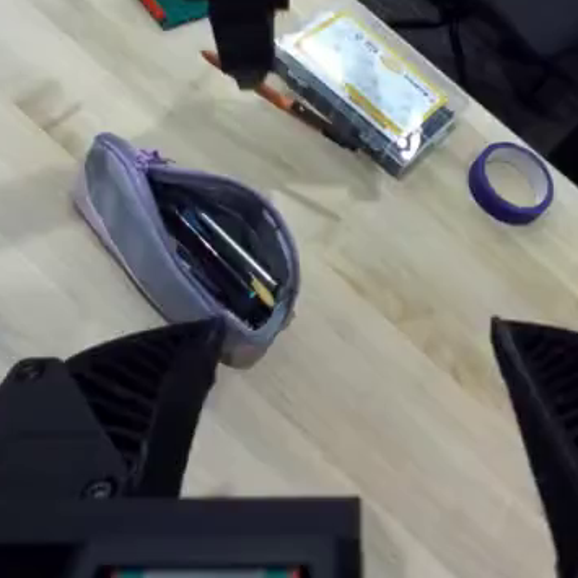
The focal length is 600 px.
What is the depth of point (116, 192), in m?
0.462
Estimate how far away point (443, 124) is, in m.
0.654
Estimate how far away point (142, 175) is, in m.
0.451
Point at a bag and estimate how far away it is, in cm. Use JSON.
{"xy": [134, 184], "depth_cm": 44.6}
